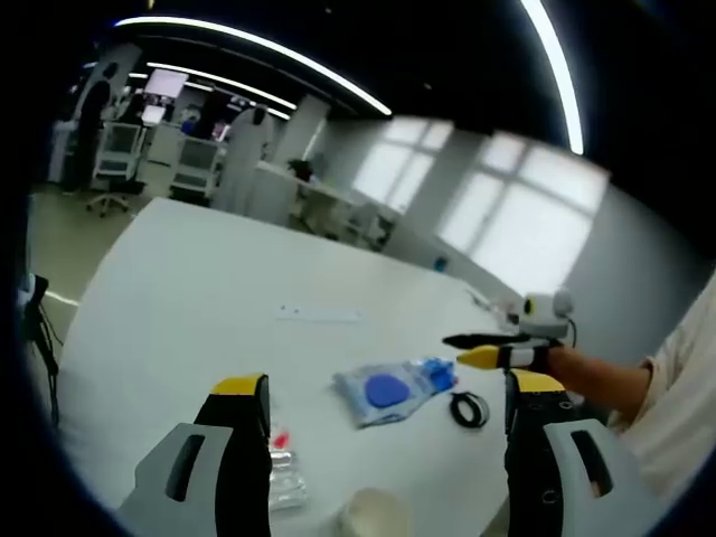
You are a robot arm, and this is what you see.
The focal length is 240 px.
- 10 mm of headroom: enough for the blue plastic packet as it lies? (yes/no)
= no
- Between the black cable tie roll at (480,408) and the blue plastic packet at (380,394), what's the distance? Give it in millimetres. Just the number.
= 298
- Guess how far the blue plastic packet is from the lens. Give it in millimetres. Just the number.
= 412
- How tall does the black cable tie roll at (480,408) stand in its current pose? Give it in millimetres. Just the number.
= 16
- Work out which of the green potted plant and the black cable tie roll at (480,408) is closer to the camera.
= black cable tie roll
